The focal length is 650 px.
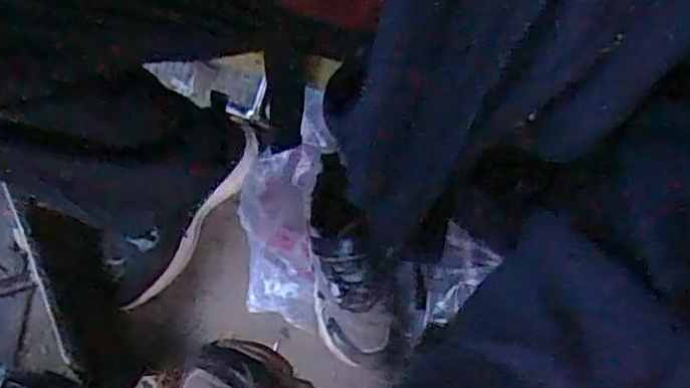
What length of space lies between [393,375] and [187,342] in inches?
9.72

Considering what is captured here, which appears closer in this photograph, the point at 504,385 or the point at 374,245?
the point at 504,385

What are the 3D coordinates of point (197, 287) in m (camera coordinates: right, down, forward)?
(-0.173, 0.110, 0.759)

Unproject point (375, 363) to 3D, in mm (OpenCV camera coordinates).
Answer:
(31, 176, 673)

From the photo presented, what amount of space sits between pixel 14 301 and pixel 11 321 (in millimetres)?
24

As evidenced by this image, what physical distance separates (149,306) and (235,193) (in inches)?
6.41

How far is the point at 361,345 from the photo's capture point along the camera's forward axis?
676 millimetres

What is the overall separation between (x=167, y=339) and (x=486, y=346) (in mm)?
363

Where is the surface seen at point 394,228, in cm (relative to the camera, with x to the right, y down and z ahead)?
(4.9, 3.5, 64.8)

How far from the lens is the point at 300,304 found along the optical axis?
28.44 inches

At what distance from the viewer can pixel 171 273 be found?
29.49 inches

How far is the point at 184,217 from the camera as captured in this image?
2.393 feet

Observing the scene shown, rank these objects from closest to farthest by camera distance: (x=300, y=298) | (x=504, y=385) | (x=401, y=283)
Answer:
1. (x=504, y=385)
2. (x=401, y=283)
3. (x=300, y=298)

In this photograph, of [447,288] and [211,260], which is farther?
[211,260]

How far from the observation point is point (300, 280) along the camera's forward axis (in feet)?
2.383

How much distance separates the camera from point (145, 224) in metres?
0.699

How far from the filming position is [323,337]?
702 millimetres

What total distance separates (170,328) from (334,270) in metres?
0.217

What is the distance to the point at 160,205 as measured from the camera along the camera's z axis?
27.54 inches

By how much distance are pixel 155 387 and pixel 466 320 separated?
30.8cm

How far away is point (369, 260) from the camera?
65.9 cm

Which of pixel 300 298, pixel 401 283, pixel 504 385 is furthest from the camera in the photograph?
pixel 300 298
